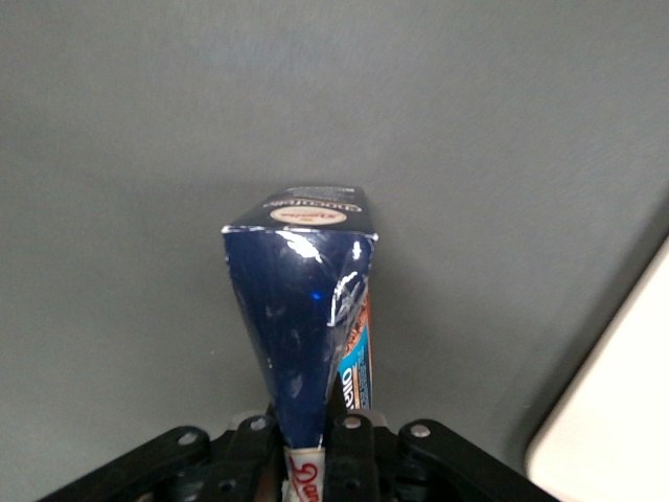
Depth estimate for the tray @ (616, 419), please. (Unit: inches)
9 inches

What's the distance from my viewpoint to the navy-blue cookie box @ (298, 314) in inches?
4 inches

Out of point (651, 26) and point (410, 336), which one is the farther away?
Point (410, 336)

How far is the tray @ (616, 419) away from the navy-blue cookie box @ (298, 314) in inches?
8 inches

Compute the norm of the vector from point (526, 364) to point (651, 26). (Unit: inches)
7 inches

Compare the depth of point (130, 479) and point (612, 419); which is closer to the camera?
Point (130, 479)

